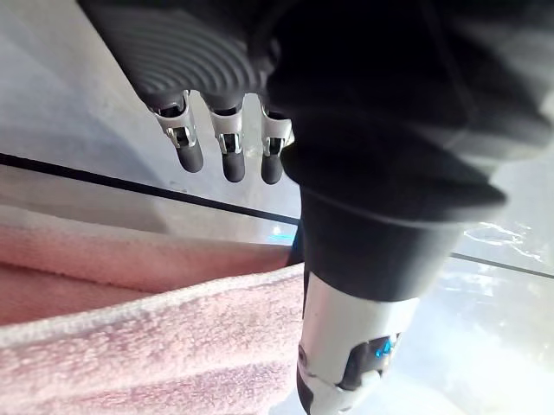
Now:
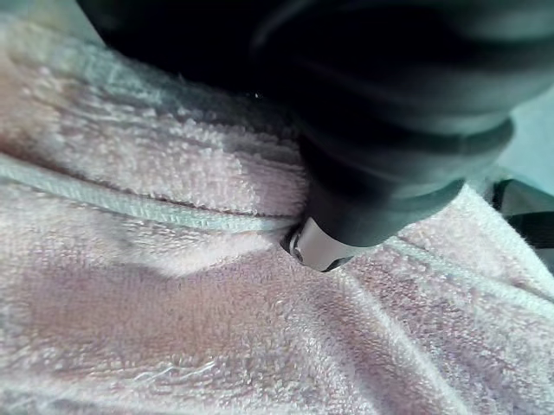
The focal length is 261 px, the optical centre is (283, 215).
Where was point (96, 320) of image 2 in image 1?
out of view
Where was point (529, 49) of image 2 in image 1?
on the gripper
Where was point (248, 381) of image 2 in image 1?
out of view
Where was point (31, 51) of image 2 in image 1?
out of view
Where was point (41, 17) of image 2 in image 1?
out of view
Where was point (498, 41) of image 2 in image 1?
on the gripper
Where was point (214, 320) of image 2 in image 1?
out of view
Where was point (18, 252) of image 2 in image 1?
out of view
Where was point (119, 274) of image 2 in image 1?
out of view
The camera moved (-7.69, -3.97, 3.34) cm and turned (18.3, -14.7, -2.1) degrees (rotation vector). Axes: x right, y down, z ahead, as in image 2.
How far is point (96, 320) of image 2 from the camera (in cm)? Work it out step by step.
Same point in image 1: out of view, so can't triangulate
Depth ≈ 8.8 cm
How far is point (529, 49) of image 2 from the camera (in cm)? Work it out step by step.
Same point in image 1: it moves with the camera, so can't triangulate
Depth ≈ 3.5 cm
